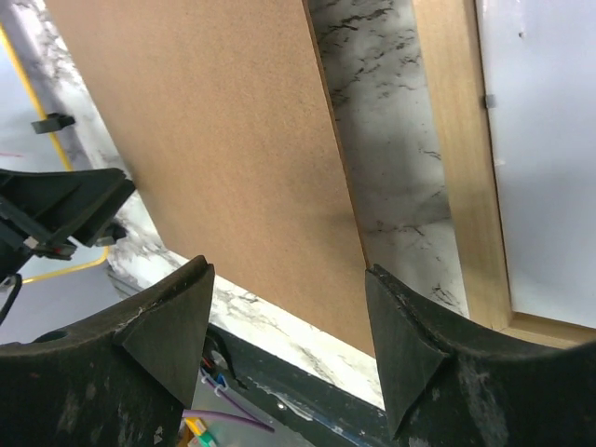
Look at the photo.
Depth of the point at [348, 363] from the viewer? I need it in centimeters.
about 26.8 cm
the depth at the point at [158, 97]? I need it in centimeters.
about 24.2 cm
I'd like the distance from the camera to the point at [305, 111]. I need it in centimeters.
about 15.3 cm
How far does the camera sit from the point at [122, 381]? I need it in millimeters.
about 79 mm
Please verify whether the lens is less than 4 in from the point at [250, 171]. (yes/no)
no
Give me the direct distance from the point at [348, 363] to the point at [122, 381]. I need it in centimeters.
about 21.4 cm
